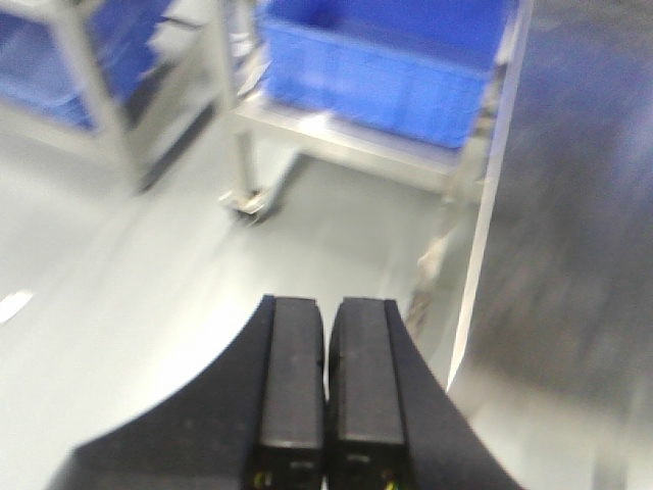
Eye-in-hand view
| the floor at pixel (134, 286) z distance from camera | 114.1 cm |
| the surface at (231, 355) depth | 9.1 cm |
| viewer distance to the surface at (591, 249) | 33.1 cm |
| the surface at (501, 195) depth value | 35.8 cm |
